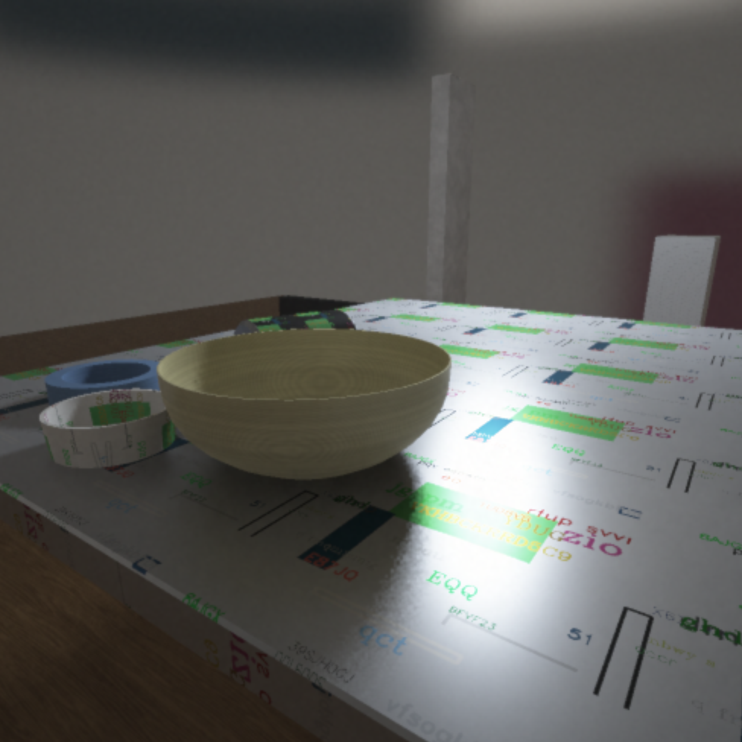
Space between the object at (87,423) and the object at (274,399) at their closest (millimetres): 15 mm
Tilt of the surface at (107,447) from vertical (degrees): 5°
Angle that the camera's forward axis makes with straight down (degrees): 75°
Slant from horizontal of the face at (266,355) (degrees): 80°
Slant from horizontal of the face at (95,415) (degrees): 85°
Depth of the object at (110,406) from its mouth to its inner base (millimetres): 27 mm
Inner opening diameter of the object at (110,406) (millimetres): 84 mm
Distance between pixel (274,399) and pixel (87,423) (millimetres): 147 mm
